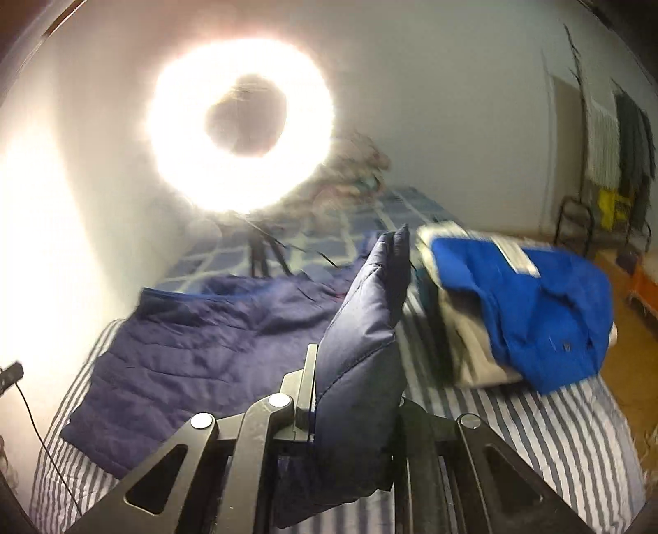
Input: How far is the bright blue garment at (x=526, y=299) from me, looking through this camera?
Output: 24.6 cm.
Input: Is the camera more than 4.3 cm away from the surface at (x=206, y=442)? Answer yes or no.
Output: Yes.
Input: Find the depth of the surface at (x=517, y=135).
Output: 113.1 cm.
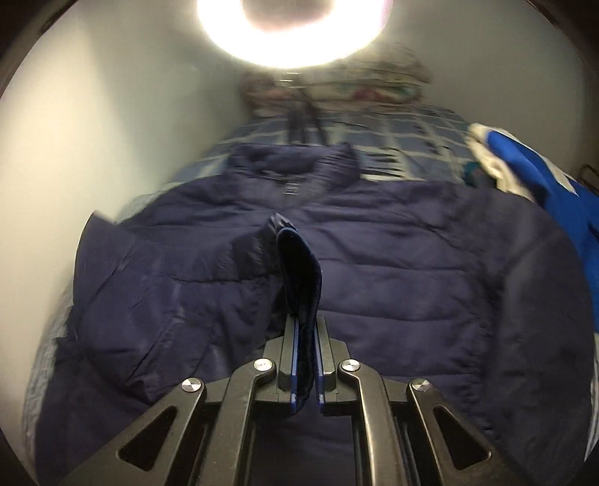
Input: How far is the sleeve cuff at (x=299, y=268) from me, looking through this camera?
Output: 11.7 cm.
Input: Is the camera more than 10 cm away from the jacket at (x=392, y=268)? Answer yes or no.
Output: Yes.
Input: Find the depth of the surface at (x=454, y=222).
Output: 23.0 cm.
